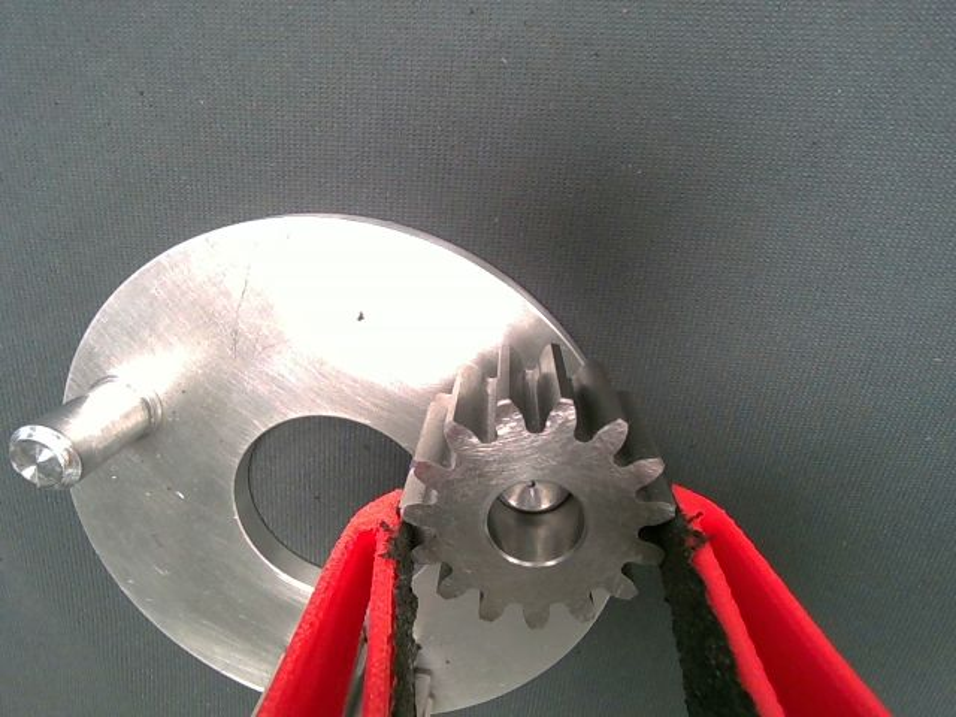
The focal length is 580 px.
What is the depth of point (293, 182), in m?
0.115
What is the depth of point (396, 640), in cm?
6.9
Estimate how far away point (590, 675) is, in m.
0.153
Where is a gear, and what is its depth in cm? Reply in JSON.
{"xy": [502, 474], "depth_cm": 8.1}
